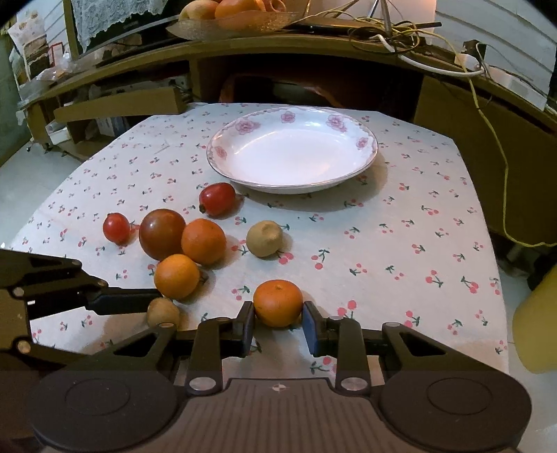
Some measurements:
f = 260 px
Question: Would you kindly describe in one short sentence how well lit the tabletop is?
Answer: The tabletop is evenly and clearly lit.

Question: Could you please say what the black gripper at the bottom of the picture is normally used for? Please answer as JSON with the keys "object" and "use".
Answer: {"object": "gripper", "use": "grasping and moving objects"}

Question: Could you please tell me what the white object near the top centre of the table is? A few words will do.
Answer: An empty bowl or plate

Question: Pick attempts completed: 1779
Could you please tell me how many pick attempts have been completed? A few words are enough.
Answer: 1779 pick attempts

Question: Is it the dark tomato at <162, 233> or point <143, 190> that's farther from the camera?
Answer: point <143, 190>

